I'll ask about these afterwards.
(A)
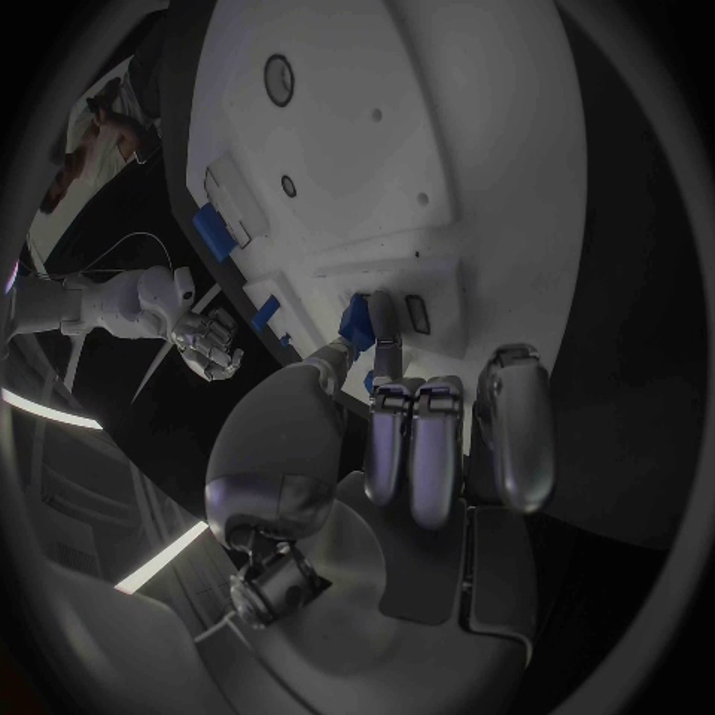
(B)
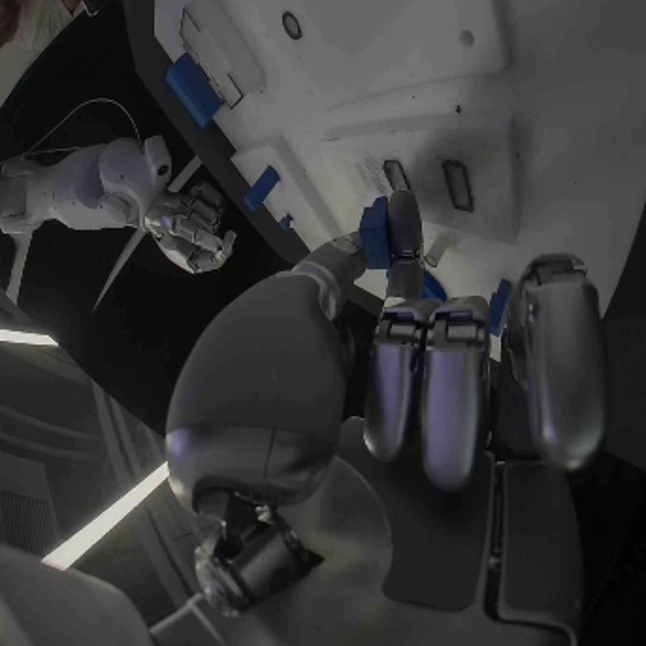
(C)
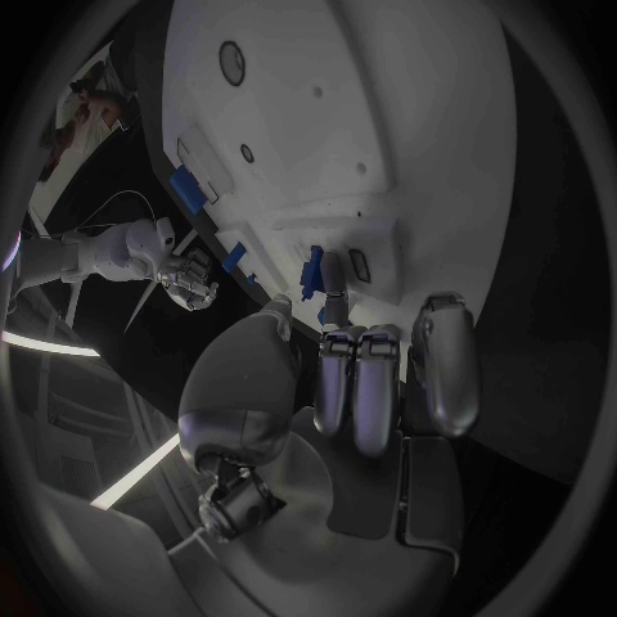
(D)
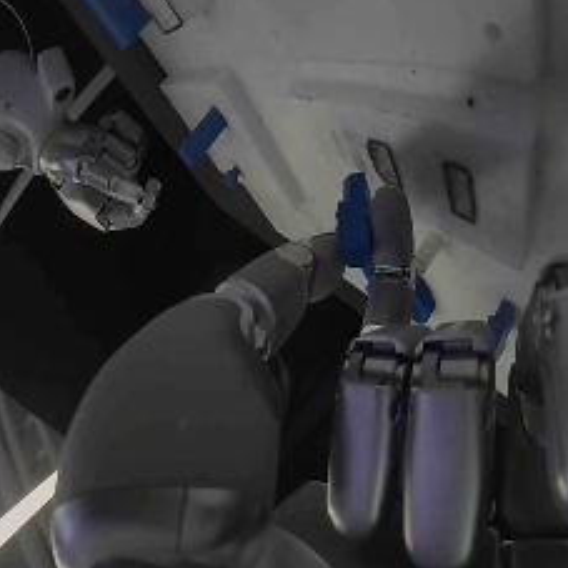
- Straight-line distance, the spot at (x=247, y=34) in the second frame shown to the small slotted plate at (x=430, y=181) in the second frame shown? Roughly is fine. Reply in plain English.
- Close to 14 cm.
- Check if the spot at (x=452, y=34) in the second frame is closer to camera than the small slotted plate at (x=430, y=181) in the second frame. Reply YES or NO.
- YES.
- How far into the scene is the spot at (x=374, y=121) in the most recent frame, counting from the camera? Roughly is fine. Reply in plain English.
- 12 cm.
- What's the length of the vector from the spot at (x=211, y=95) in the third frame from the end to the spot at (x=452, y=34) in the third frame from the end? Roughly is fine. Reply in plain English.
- Approximately 24 cm.
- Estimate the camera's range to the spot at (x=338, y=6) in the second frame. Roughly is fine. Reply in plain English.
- Roughly 7 cm from the viewpoint.
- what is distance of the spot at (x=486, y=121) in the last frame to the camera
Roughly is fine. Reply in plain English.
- It's about 9 cm away.
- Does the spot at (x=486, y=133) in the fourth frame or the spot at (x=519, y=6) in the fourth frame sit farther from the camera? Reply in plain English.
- It's the spot at (x=486, y=133) in the fourth frame.
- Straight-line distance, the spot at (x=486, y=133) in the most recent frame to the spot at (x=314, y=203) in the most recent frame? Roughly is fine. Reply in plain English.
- Approximately 19 cm.
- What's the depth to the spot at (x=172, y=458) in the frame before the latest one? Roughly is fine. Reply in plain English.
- Maybe 145 cm.
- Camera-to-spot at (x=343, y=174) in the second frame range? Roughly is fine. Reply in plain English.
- 16 cm.
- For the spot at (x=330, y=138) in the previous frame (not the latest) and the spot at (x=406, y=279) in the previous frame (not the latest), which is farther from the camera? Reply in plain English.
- I'd go with the spot at (x=406, y=279) in the previous frame (not the latest).
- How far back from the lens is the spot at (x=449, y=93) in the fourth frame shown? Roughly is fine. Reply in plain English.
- 9 cm, roughly.
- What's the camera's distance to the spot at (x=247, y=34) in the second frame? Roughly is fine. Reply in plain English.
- Roughly 12 cm from the viewpoint.
